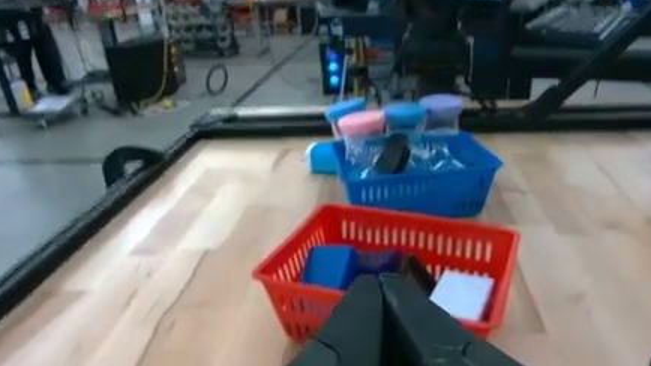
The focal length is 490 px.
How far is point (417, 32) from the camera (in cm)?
63.8
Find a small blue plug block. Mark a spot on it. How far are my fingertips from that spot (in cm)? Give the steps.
Where the fingertips would meet: at (379, 293), depth: about 11.0 cm
Small blue plug block: at (332, 269), depth: about 34.0 cm
Forward = object depth - fingertip depth = 34.0 - 11.0 = 23.0 cm
Right of the fingertips: about -1.2 cm
Down from the fingertips: about 2.3 cm
Distance = sqrt(forward^2 + right^2 + down^2) = sqrt(23.0^2 + (-1.2)^2 + 2.3^2) = 23.1 cm
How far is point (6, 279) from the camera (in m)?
0.40
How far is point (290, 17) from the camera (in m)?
5.39
